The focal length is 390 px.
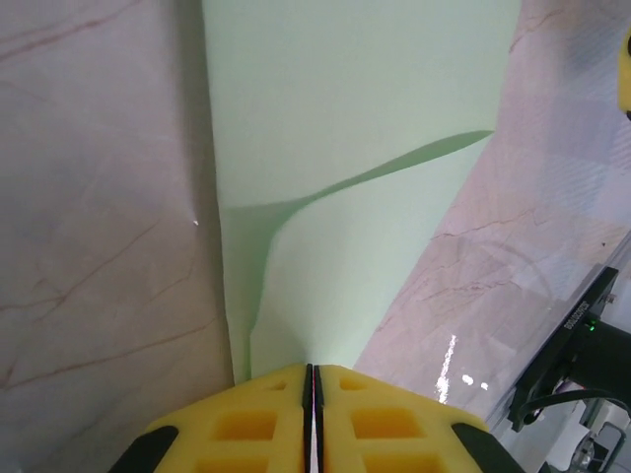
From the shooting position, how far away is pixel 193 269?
6.7 cm

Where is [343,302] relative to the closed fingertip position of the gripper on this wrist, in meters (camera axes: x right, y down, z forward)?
(0.008, -0.019, 0.007)

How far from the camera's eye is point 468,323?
17.4 centimetres

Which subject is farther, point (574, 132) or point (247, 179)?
point (574, 132)

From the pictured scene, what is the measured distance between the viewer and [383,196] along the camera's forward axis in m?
0.096

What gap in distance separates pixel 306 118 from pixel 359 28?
0.066 ft

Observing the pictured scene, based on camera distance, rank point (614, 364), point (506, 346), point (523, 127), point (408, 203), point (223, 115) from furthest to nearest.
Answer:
point (614, 364)
point (506, 346)
point (523, 127)
point (408, 203)
point (223, 115)

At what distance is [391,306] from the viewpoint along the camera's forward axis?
0.393ft

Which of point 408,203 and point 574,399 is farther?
point 574,399

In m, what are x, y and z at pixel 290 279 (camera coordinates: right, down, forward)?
(-0.004, 0.009, 0.084)

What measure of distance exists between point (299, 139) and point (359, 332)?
6.2 centimetres

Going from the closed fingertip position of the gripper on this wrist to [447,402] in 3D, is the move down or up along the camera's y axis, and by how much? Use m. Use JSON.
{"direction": "down", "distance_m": 0.050}

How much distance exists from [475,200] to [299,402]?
3.77 inches

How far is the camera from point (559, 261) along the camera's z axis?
24.9cm

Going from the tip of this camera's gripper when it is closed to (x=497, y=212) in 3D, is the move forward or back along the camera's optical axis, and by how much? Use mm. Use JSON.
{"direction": "forward", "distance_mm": 56}

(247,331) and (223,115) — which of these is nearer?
(223,115)

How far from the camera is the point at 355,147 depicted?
0.273 feet

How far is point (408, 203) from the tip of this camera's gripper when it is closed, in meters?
0.053

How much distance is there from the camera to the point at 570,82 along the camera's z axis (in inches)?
5.94

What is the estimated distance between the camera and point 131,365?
0.066 metres

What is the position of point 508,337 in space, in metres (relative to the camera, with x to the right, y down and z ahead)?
(0.119, 0.060, 0.232)

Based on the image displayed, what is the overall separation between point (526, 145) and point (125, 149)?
143mm

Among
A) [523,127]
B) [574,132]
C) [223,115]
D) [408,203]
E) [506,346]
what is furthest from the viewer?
[506,346]

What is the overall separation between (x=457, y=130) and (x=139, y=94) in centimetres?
8.6

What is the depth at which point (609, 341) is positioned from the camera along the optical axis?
0.330m

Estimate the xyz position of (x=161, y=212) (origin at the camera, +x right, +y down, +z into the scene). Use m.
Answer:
(-0.023, -0.004, 0.060)
